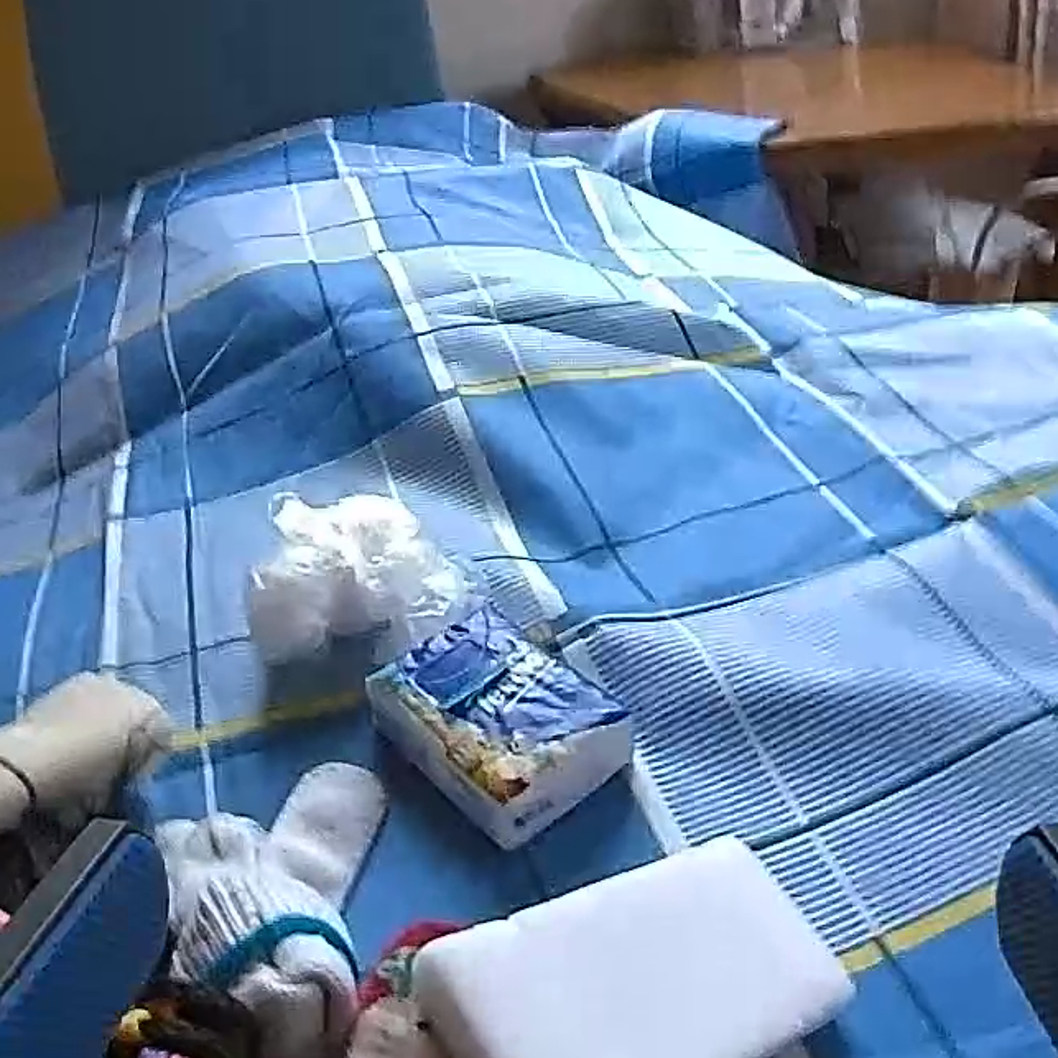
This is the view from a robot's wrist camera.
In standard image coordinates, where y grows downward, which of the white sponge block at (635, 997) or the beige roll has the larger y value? the white sponge block
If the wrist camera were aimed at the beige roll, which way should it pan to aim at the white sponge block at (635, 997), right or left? right
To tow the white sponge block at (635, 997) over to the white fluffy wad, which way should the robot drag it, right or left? left
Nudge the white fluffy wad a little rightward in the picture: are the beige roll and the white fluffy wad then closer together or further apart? further apart
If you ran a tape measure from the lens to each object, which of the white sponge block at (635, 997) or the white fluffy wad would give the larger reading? the white fluffy wad
